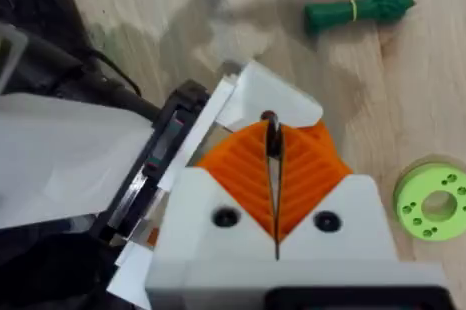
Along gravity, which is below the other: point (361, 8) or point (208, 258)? Point (361, 8).
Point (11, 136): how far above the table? 25.3 cm.
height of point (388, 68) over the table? 0.0 cm.
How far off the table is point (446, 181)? 1.7 cm.
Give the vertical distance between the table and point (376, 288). 32.0 cm.
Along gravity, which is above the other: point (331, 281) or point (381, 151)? Point (331, 281).
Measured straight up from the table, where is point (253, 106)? 17.7 cm.
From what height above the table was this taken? 38.1 cm.
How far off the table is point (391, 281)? 31.8 cm.
